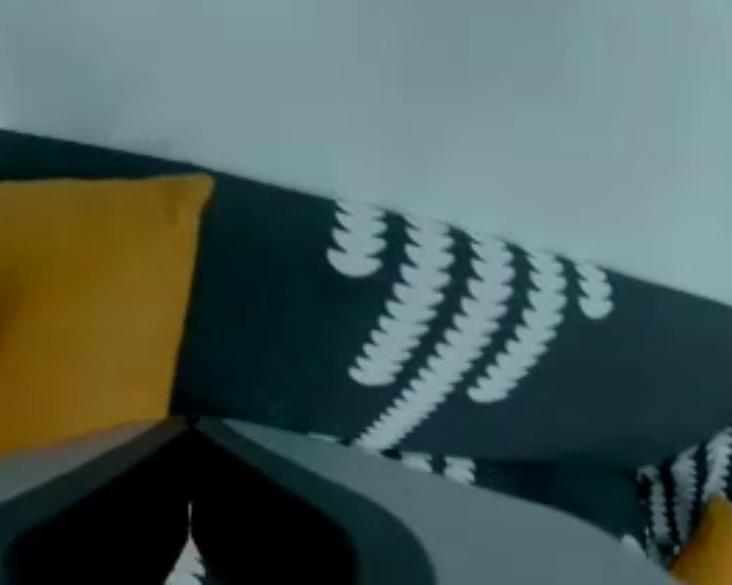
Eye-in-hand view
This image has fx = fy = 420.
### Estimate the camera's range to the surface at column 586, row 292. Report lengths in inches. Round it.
18

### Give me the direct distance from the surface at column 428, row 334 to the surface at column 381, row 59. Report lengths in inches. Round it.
10

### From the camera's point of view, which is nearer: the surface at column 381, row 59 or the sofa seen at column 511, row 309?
surface at column 381, row 59

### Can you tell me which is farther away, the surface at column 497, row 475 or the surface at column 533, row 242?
surface at column 497, row 475

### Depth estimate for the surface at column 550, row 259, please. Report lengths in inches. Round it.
18

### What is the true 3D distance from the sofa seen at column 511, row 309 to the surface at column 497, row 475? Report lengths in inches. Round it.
12

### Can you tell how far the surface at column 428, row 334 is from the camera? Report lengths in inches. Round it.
17

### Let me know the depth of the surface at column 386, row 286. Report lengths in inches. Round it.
15

